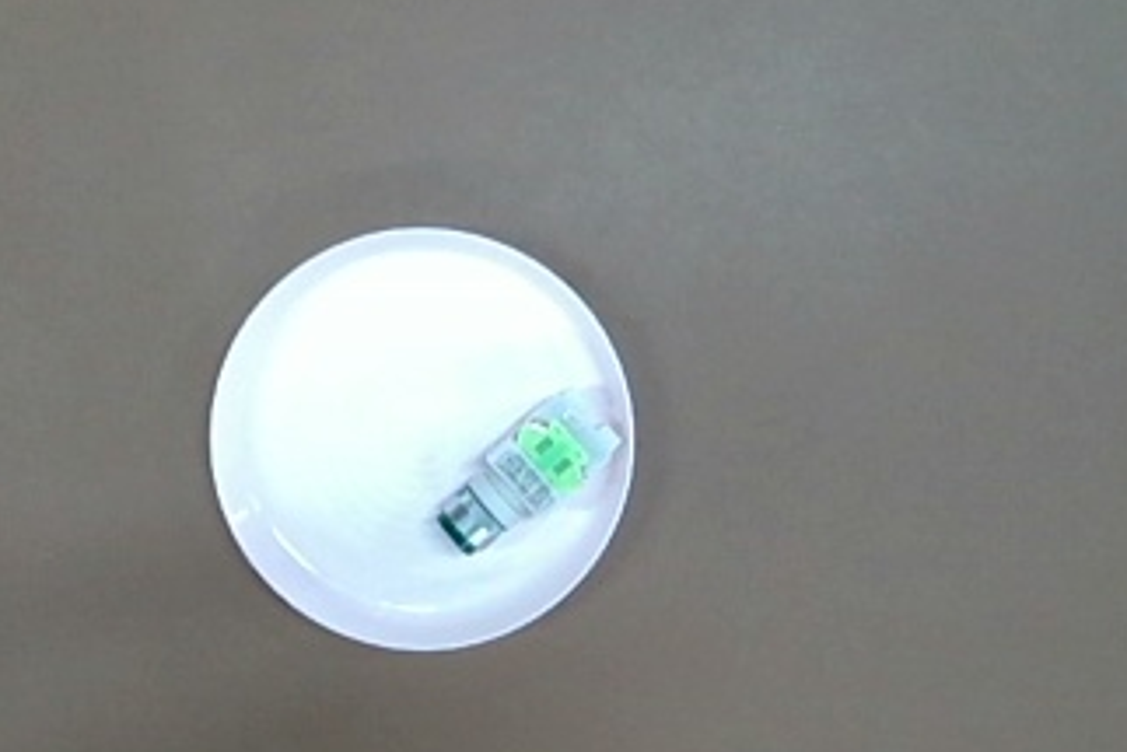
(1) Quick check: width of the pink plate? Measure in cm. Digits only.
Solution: 18.5
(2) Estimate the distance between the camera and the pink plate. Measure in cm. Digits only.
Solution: 60.1
